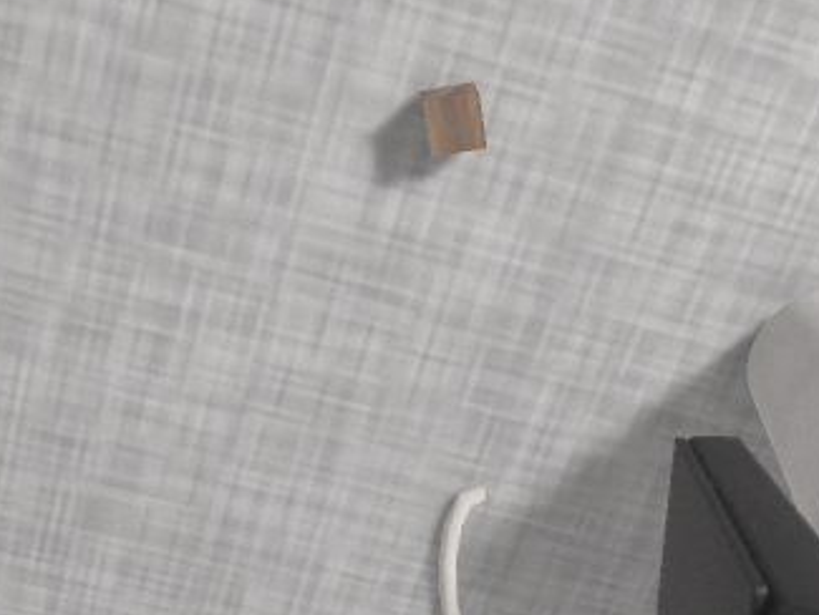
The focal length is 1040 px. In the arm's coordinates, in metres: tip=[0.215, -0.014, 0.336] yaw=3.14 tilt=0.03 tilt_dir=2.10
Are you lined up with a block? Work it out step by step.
Block: pixel (454, 119)
Going straight down, the gripper lands at: (348, 43)
Offset right in the image: about 0.035 m
Offset up in the image: about -0.022 m
Image right, in the arm's axes = (cos(yaw), sin(yaw)) = (cos(3.14), sin(3.14)) = (-1.000, 0.002)
Image up, in the arm's axes = (-sin(yaw), cos(yaw)) = (-0.002, -1.000)
Move = offset right * image right + offset up * image up = 0.035 * (-1.000, 0.002) + (-0.022) * (-0.002, -1.000) = (-0.035, 0.022) m
Goal = tip + move = (0.215, -0.014) + (-0.035, 0.022) = (0.180, 0.008) m
Distance to move = sqrt((-0.035)^2 + 0.022^2) = 0.041 m
Lined up (within 0.02 m)? 0.041 >= 0.02, so no
